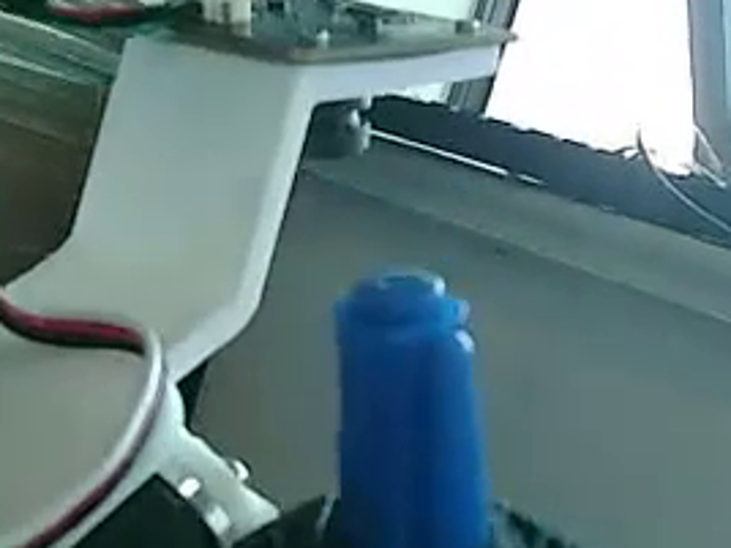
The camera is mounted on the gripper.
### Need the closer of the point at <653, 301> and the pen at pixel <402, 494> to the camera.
The pen at pixel <402, 494>.

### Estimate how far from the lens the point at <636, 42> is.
954 millimeters.

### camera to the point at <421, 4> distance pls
809 millimeters.

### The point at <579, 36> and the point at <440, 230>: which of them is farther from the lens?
The point at <579, 36>.

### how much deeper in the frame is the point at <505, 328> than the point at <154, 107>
435 millimeters.

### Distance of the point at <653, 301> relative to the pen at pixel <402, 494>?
442 millimeters.

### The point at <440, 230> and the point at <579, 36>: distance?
333 millimeters.

